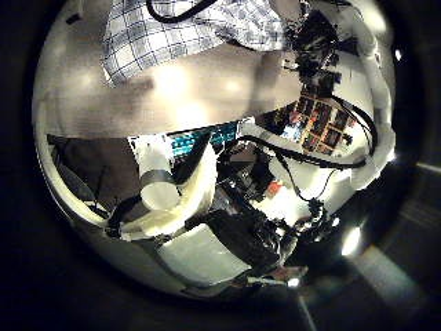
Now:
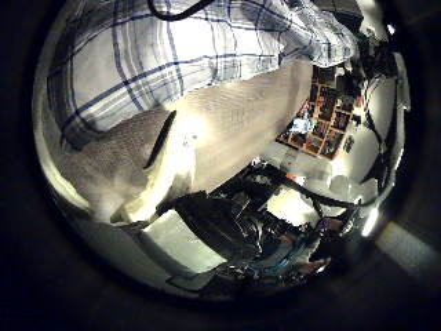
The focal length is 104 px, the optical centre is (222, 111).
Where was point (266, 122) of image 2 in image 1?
[244, 93]
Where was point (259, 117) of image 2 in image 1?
[238, 87]
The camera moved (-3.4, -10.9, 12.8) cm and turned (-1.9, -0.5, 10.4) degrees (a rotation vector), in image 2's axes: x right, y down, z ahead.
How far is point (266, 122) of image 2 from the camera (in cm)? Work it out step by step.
In image 1: (244, 93)
Lens distortion: small
With the camera's turn undone = (244, 93) rotated by (1.9, 0.5, -10.4) degrees = (241, 86)
Parallax in y = 86 - 122 = -36 px
Pixels from centre = 86 - 111 = -25 px
Depth = (focal length * move down - pixels from centre * move ahead) / parallax = (104 * (-10.9) - (-25) * 12.8) / (-36) = (-1133.6 - (-320)) / (-36) = -813.6 / (-36) = 22.6 cm
